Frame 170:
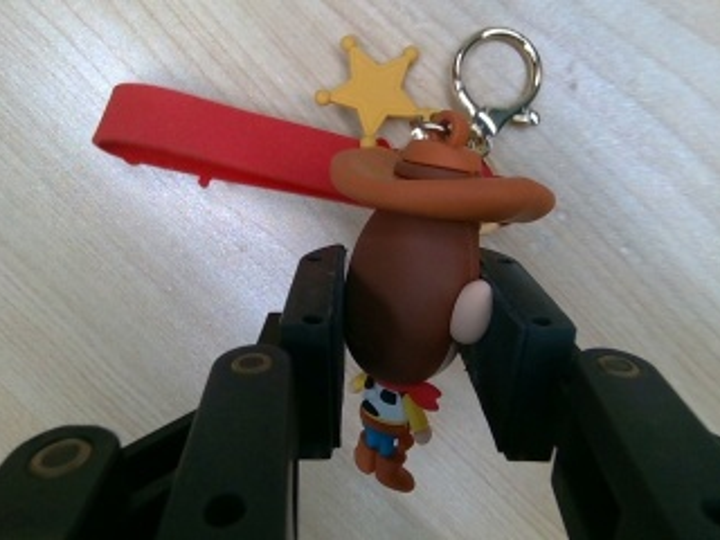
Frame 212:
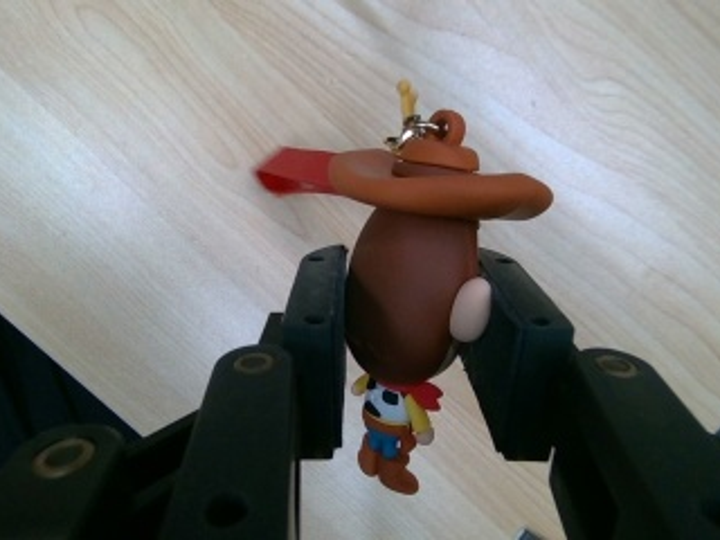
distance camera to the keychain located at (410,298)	0.09 m.
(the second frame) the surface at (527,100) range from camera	0.24 m.
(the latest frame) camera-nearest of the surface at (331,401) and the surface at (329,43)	The surface at (331,401).
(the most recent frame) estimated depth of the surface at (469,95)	0.24 m.
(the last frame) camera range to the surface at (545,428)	0.08 m.
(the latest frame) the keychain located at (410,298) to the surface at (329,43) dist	0.19 m.
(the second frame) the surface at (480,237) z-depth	0.24 m.
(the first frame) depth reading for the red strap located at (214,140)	0.13 m.
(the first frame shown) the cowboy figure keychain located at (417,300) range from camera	0.09 m.
